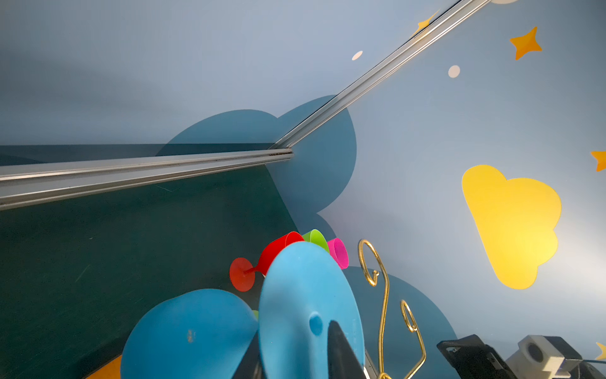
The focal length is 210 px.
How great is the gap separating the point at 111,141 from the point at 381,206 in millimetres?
668

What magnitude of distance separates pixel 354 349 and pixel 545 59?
2.402ft

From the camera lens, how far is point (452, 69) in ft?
1.741

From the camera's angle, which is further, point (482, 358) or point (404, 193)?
point (404, 193)

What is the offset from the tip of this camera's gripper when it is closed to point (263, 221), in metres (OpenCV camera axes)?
(-0.102, -0.009, 0.516)

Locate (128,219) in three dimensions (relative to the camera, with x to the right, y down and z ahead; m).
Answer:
(-0.271, 0.020, 0.337)

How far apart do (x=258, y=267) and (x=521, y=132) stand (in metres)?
0.697

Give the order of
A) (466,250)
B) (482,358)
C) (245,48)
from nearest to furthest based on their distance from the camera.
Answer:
(245,48), (482,358), (466,250)

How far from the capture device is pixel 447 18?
0.487m

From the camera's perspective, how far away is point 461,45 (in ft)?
1.678

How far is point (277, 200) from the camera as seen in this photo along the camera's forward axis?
71.2 centimetres

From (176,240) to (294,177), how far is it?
1.540ft

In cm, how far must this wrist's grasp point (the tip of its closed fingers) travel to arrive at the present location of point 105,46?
24.8

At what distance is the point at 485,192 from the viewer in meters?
0.579

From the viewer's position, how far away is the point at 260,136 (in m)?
0.606

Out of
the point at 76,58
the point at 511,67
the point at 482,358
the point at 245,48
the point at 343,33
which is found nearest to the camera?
the point at 76,58

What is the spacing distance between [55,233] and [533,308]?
3.515 feet

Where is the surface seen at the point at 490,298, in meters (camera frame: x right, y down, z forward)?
(0.584, 0.262, 0.647)

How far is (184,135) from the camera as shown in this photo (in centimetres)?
37.2

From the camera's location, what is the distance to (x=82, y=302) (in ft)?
0.869

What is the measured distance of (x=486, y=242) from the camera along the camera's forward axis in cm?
61.1

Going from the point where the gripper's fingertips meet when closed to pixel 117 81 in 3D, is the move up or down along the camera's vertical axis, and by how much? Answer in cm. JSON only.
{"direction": "up", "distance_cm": 16.6}

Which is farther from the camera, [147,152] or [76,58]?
[147,152]

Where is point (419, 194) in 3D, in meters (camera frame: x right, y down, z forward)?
(0.364, -0.033, 0.643)

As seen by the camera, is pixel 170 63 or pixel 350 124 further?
pixel 350 124

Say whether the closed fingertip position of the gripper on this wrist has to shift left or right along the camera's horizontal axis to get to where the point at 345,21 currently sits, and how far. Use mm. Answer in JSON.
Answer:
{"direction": "right", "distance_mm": 66}
